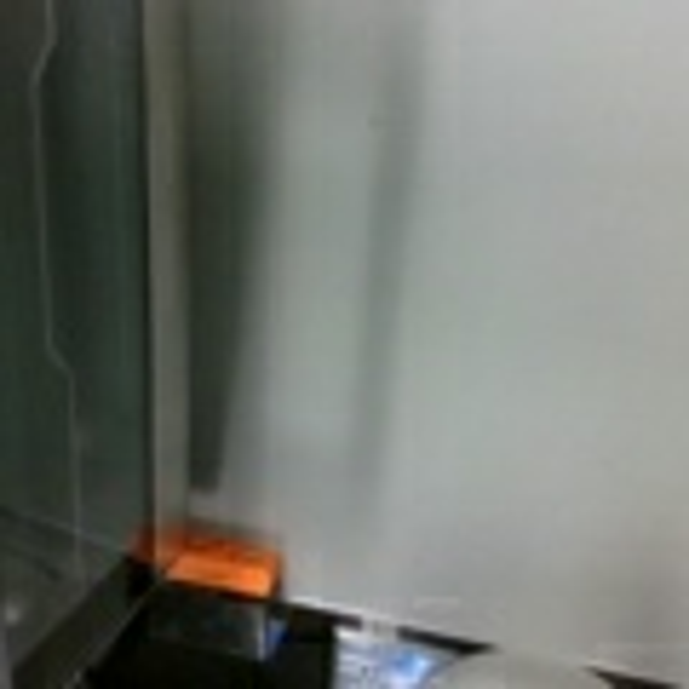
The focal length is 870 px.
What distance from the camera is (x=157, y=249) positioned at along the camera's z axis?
32.7cm

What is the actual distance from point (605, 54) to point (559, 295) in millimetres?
85

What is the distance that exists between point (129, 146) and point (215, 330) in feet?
0.273

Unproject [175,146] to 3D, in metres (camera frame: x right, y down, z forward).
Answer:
(-0.073, -0.083, 0.324)

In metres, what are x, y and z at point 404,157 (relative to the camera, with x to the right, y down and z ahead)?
(0.012, -0.079, 0.320)

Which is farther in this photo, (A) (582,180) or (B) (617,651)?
(B) (617,651)

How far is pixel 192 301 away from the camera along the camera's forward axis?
36.1cm

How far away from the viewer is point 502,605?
386 mm

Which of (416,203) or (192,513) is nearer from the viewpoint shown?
(416,203)

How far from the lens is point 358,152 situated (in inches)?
12.69

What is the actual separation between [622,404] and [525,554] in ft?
0.265

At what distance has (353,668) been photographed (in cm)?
56.0

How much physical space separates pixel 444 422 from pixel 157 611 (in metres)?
0.170

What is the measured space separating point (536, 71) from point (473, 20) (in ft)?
0.090

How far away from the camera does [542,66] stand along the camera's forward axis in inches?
11.73

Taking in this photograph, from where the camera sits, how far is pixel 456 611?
392 millimetres

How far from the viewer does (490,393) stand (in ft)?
1.143

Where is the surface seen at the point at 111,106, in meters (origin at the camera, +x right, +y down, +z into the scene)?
(-0.091, -0.093, 0.308)

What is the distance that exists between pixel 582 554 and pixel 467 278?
12.9 centimetres

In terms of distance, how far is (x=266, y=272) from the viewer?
1.144ft

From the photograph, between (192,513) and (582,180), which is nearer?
(582,180)
